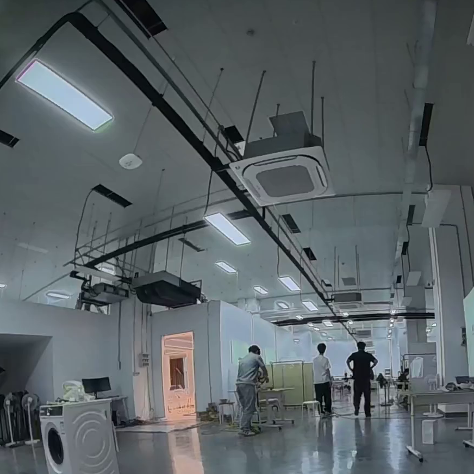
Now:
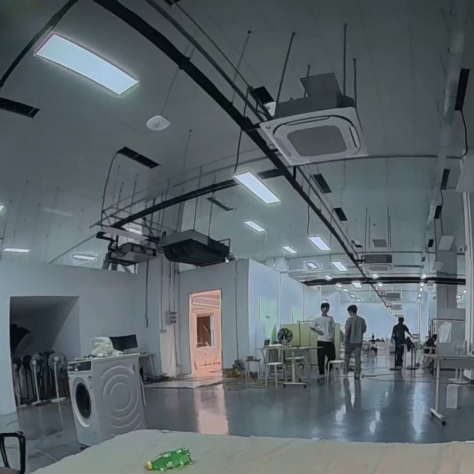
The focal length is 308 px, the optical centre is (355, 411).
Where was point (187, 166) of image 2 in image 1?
[159, 206]
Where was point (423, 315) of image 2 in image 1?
[394, 351]
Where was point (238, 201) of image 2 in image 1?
[209, 242]
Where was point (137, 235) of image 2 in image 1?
[110, 275]
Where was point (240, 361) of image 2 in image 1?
[213, 404]
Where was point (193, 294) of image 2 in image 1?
[165, 336]
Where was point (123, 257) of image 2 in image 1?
[96, 297]
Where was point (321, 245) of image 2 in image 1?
[291, 285]
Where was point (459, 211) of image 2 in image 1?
[426, 246]
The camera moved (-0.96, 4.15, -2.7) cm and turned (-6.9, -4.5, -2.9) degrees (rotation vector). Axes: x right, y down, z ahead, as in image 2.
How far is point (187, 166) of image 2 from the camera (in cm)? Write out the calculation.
In image 1: (159, 206)
Lens distortion: too large to triangulate
Estimated depth ~ 449.8 cm
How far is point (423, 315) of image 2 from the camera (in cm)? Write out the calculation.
In image 1: (394, 351)
Lens distortion: small
Corrected for the turn = (394, 351) rotated by (6.9, 4.5, 2.9) degrees = (425, 313)
Disparity in x = 425 - 423 = 2 px, too small to triangulate
Estimated depth ~ 736.9 cm
